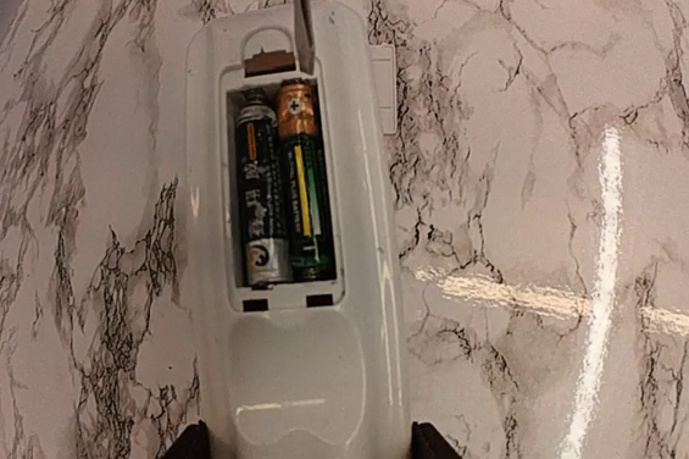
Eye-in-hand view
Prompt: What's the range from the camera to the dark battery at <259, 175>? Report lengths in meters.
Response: 0.090

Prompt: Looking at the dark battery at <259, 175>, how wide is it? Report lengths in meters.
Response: 0.010

